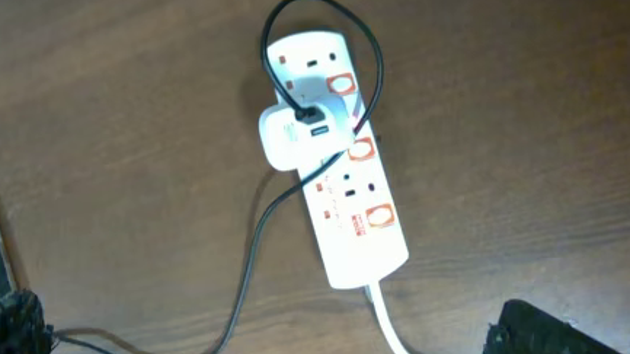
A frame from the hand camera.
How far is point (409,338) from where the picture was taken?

39.8 cm

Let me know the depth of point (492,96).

38.9 cm

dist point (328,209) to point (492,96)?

16.0 cm

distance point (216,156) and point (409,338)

22.2 cm

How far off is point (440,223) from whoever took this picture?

39.4 cm

